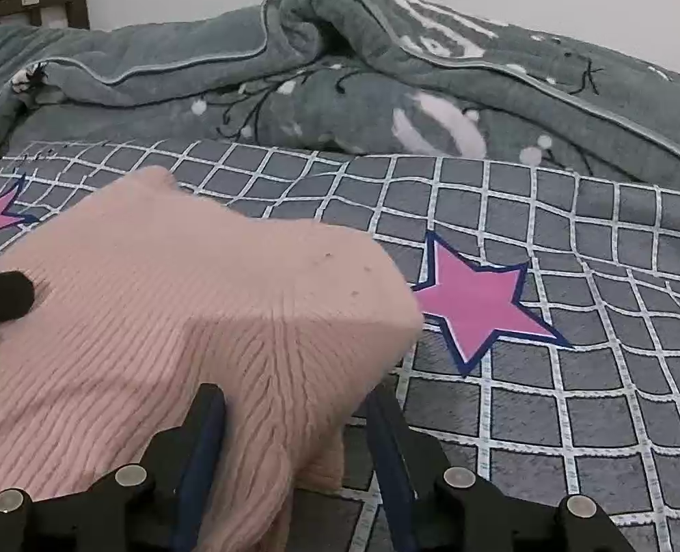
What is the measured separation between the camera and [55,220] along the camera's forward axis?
0.200m

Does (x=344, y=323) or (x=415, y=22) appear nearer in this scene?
(x=344, y=323)

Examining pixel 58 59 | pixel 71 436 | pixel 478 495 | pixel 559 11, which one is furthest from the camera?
pixel 559 11

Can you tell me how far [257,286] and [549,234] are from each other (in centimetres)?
25.9

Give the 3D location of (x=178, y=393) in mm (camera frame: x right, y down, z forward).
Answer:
(-49, 36, 117)

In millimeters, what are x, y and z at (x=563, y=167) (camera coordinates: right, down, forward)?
(214, -104, 351)

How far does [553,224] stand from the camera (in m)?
0.320

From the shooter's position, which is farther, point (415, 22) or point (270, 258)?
point (415, 22)

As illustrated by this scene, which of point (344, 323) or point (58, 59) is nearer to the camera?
point (344, 323)

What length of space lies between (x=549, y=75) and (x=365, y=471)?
410mm

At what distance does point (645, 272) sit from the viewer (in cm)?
28.4

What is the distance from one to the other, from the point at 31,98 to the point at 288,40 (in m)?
0.393

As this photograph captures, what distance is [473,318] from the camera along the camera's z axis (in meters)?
0.245

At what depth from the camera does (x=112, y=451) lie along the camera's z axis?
0.095 m

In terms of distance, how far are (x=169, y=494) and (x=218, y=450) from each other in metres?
0.030

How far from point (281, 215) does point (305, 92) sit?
16.2cm

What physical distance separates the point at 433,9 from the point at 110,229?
50.0 cm

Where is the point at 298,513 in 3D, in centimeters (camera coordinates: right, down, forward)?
(-1.3, 8.6, 13.5)

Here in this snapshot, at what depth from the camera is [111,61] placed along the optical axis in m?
0.468

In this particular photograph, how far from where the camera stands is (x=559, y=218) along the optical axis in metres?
0.321

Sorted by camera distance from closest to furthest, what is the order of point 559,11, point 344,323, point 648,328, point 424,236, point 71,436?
point 71,436 → point 344,323 → point 648,328 → point 424,236 → point 559,11

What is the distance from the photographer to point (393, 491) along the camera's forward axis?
83 mm

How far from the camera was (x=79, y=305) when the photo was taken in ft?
0.469
